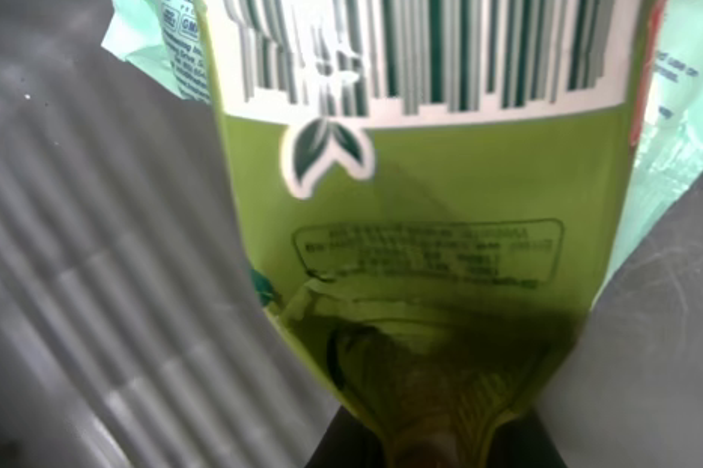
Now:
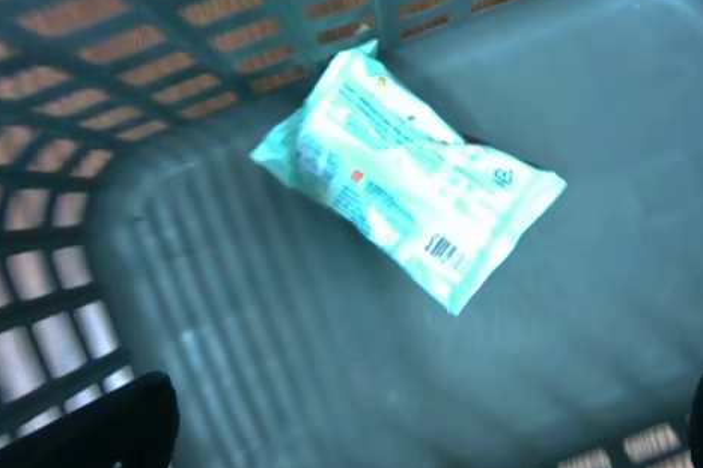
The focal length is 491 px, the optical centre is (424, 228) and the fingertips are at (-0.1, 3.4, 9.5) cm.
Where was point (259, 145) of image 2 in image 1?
[111, 18]
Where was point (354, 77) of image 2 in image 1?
out of view
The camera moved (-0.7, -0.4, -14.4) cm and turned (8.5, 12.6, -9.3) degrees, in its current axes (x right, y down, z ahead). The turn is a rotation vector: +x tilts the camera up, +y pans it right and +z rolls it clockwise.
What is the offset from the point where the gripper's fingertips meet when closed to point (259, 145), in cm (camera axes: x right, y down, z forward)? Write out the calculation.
In image 1: (111, 18)
Lens distortion: small
Corrected for the turn = (111, 18) rotated by (-8.5, -12.6, 9.3) degrees = (0, 10)
Shift in x = 0 - 259 = -259 px
Pixels from centre = 0 - 424 = -424 px
Depth = (focal length * move right - pixels from centre * move ahead) / shift = (491 * (-0.7) - (-424) * (-14.4)) / (-259) = (-343.7 - 6105.6) / (-259) = -6449.3 / (-259) = 24.9 cm
Right of the camera = (x - centre x) * depth / focal length = (259 - 424) * 24.9 / 491 = -8.4 cm
Down from the camera = (y - centre y) * depth / focal length = (145 - 228) * 24.9 / 491 = -4.2 cm
From the fingertips = (right, down, depth) - fingertips = (-8.4, -4.2, 24.9) - (-0.1, 3.4, 9.5) = (-8.3, -7.6, 15.4) cm
Between the fingers? no
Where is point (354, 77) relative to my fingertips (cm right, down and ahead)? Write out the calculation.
In image 1: out of view, so can't triangulate
Estimated depth: about 23.0 cm
Right of the camera = (x - centre x) * depth / focal length = (354 - 424) * 23.0 / 491 = -3.3 cm
Down from the camera = (y - centre y) * depth / focal length = (77 - 228) * 23.0 / 491 = -7.1 cm
From the fingertips = (right, down, depth) - fingertips = (-3.3, -7.1, 23.0) - (-0.1, 3.4, 9.5) = (-3.2, -10.5, 13.5) cm
Between the fingers? no
